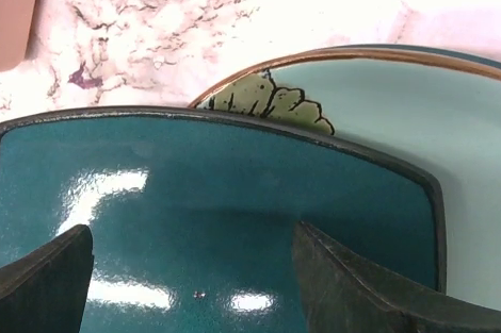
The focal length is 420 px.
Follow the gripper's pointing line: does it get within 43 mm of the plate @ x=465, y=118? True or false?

false

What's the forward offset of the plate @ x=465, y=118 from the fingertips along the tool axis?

0.5 cm

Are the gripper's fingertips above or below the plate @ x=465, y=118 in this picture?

below

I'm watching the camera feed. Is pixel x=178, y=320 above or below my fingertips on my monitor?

below

